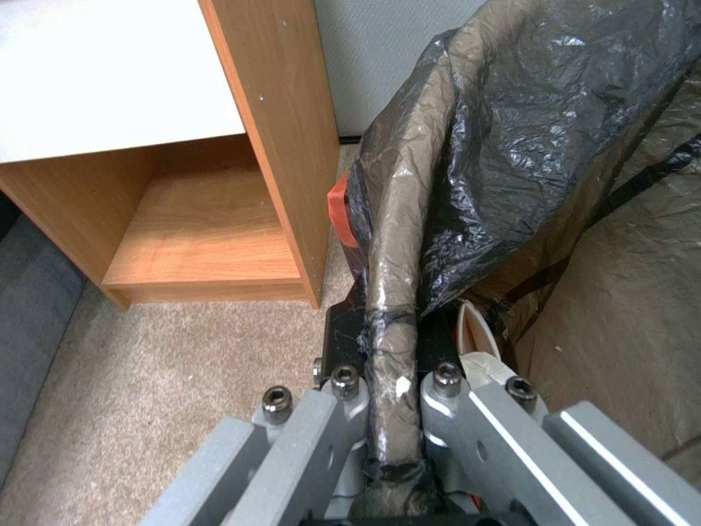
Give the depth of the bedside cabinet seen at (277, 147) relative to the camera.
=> 44.1 centimetres
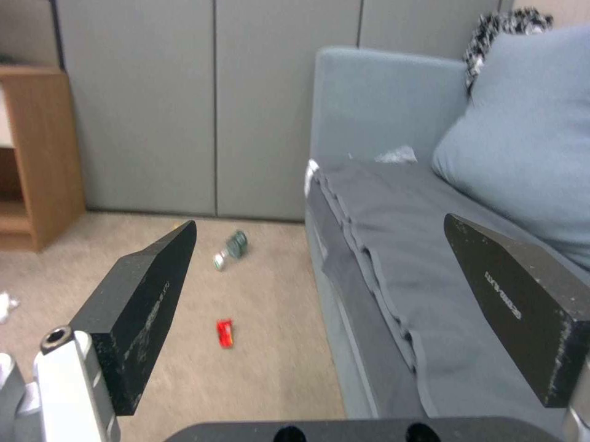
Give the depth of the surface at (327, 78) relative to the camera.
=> 102.5 centimetres
